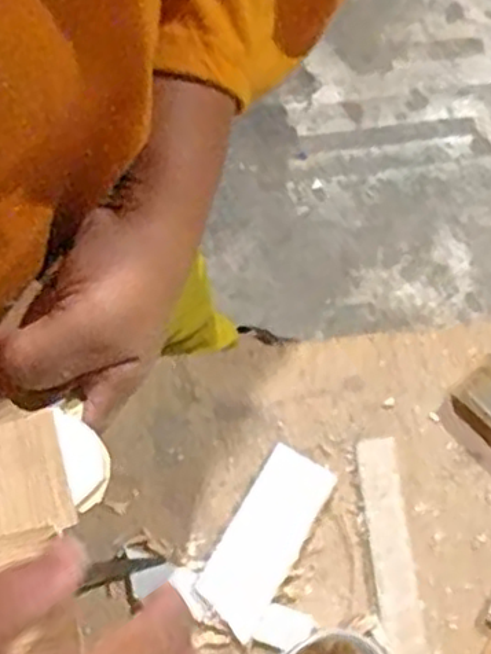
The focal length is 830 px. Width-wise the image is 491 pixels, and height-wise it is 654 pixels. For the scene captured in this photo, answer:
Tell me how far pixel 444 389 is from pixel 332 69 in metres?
1.074

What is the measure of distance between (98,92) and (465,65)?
1294 mm

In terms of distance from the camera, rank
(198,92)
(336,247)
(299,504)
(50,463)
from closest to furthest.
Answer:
1. (50,463)
2. (198,92)
3. (299,504)
4. (336,247)

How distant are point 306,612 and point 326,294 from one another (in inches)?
37.15

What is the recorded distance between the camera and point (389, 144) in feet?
4.593

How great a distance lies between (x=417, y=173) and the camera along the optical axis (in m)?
1.396

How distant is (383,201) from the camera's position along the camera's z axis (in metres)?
1.380

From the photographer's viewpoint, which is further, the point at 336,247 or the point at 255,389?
the point at 336,247

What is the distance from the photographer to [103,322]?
296 mm

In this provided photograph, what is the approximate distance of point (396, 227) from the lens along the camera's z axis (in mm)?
1369

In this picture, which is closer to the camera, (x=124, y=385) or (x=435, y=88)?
(x=124, y=385)

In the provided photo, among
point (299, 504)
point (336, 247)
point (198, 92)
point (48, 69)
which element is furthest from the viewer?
point (336, 247)

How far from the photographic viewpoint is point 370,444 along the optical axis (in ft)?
1.439

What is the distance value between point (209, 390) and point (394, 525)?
119 millimetres

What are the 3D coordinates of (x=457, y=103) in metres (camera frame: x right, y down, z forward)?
(0.356, -0.376, 1.429)

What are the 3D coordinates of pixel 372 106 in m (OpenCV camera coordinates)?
(0.212, -0.370, 1.419)

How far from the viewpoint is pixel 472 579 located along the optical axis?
0.431 meters

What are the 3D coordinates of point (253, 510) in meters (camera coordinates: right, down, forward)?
(0.004, 0.095, 0.423)

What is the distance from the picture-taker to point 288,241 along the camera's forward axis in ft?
4.418

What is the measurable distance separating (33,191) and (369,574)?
0.259 meters

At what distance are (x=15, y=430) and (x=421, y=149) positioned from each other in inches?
47.65

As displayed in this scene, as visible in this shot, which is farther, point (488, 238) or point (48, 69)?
point (488, 238)

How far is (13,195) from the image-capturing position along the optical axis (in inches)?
11.46
